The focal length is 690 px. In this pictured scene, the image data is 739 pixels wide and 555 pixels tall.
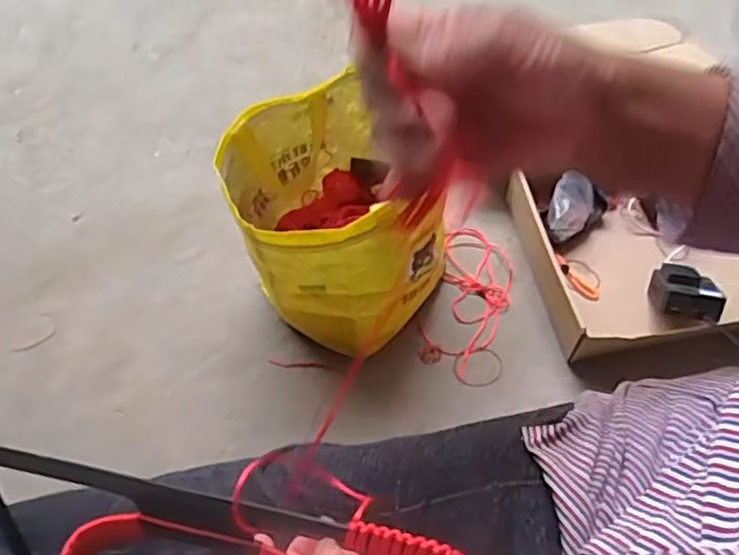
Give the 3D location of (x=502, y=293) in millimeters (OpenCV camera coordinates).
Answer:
(172, 21, 883)

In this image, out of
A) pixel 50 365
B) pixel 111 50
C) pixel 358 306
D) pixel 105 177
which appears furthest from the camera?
pixel 111 50

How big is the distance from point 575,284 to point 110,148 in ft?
2.229

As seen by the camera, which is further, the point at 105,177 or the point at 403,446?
the point at 105,177

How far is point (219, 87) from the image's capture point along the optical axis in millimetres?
1103

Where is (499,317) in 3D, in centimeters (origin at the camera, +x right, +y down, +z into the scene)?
(16.5, 5.1, 86.8)

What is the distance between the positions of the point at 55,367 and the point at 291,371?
0.294 m

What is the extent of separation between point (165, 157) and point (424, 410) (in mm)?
542

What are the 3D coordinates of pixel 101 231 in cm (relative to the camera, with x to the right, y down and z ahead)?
(-36.0, -6.1, 93.1)

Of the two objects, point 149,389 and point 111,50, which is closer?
point 149,389

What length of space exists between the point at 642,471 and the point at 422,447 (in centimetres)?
13.1

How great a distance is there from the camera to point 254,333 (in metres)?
0.850

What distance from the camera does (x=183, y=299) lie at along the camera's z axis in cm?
88.7

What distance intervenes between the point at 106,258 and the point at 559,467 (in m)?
0.715

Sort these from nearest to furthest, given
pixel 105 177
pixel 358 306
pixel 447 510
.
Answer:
pixel 447 510, pixel 358 306, pixel 105 177

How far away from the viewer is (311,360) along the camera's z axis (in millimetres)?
841

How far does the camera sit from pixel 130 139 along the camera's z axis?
102.4 centimetres

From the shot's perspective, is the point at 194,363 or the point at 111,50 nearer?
the point at 194,363

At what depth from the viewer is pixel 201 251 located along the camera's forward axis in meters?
0.922

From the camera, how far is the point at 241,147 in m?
0.735

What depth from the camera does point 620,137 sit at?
1.151ft

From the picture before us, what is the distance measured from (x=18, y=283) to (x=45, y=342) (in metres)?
0.095

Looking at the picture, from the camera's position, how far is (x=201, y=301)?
88.3 centimetres
